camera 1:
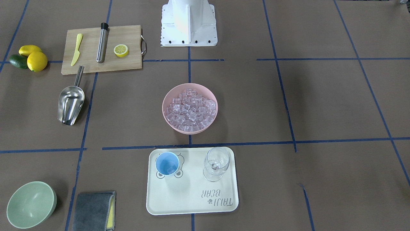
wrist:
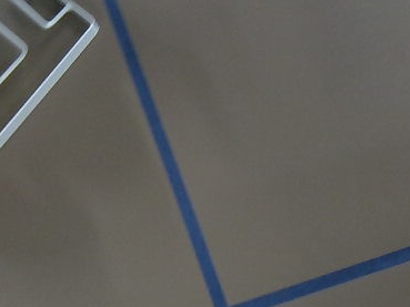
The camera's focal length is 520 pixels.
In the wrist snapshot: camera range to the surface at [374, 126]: 37.9 cm.
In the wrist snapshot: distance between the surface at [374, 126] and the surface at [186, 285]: 18.0 cm.
